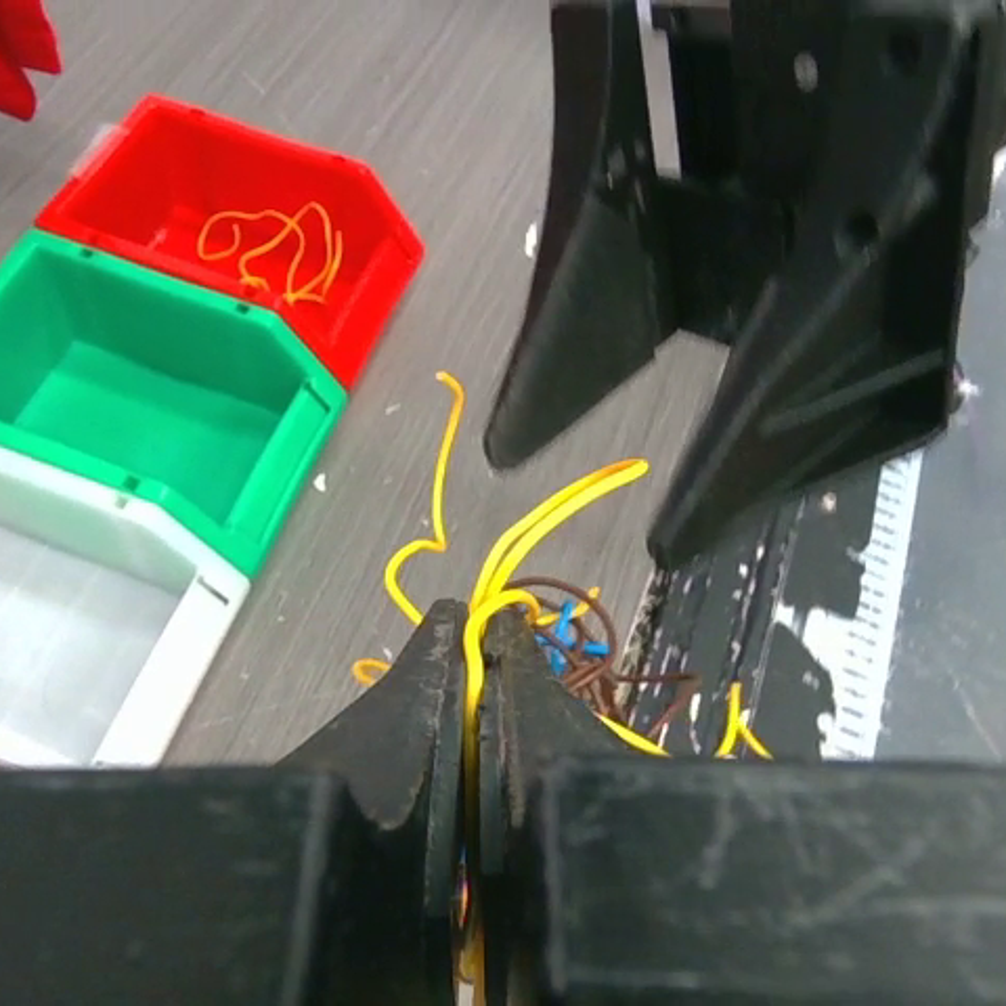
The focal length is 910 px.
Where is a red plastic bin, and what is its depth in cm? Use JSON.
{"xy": [185, 166], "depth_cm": 55.3}
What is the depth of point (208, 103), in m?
0.639
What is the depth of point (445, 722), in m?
0.093
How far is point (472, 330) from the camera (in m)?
0.573
